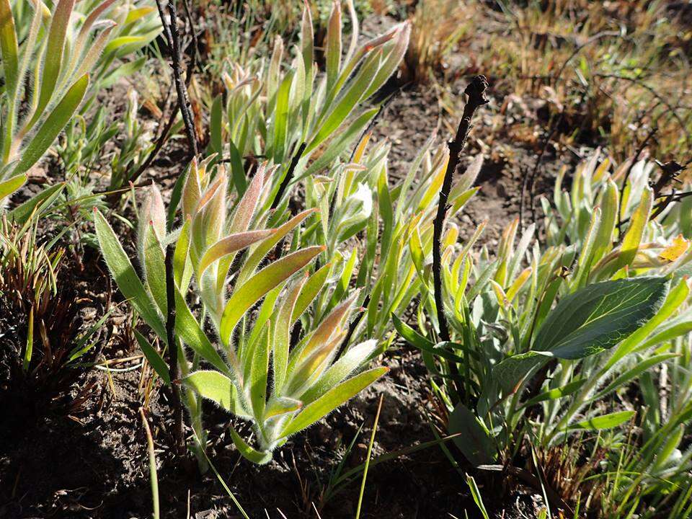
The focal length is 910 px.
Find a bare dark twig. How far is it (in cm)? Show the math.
Location: (441, 214)
Opposite edges: (441, 337), (473, 78)
Size in pixels = sqrt((473 - 441)^2 + (337 - 78)^2) = 261 px
True size: about 15.9 cm
Depth = focal length * true size / size in pixels = 910 * 15.9 / 261 = 55.4 cm
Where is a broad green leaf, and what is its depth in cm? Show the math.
Location: (588, 324)
Opposite edges: (493, 377), (667, 279)
Size in pixels = sqrt((667 - 493)^2 + (377 - 279)^2) = 200 px
True size: about 12.7 cm
Depth = focal length * true size / size in pixels = 910 * 12.7 / 200 = 57.8 cm
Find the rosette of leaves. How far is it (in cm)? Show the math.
Location: (240, 312)
Opposite edges: (151, 189), (316, 420)
Size in pixels = sqrt((316 - 151)^2 + (420 - 189)^2) = 284 px
True size: about 17.3 cm
Depth = focal length * true size / size in pixels = 910 * 17.3 / 284 = 55.4 cm
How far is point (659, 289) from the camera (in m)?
0.555
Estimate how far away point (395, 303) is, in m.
0.681
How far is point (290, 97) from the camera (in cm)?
71.0
